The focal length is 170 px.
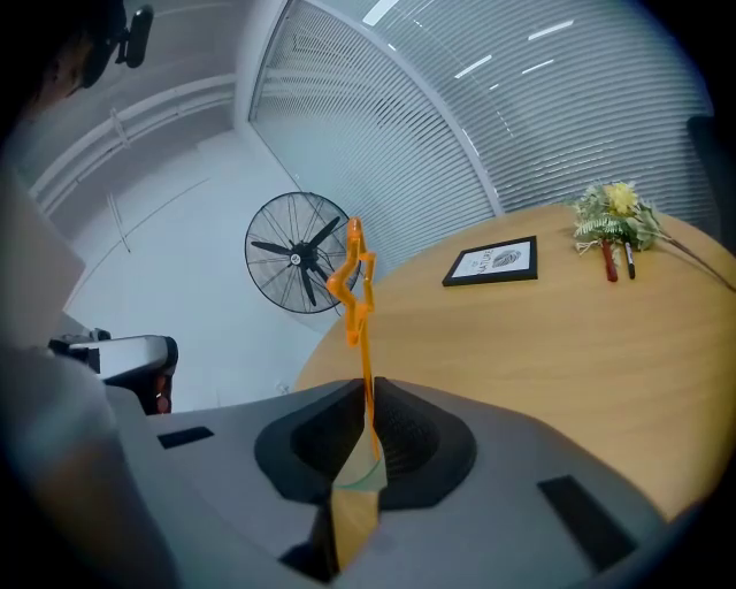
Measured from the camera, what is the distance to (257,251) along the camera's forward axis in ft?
3.221

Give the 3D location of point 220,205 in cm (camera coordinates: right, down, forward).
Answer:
(-117.4, -69.2, 103.1)

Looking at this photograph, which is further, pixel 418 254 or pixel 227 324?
pixel 227 324

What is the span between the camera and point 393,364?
0.295 m

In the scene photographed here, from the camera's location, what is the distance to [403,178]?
735mm

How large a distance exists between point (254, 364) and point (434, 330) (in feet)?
4.563

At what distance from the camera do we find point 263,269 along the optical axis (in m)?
1.032

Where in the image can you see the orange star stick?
(354, 288)

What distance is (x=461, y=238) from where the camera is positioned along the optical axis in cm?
57.5

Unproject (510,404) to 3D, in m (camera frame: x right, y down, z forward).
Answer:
(0.151, 0.119, 0.136)

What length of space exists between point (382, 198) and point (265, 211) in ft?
2.288

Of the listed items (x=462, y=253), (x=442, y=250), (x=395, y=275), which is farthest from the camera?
(x=395, y=275)

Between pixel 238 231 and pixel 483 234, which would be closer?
pixel 483 234

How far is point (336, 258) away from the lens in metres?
1.118

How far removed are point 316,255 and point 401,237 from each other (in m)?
0.558

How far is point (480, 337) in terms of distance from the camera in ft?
0.760

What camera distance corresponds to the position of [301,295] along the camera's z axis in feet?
3.668

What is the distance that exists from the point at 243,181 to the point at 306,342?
146.1 cm
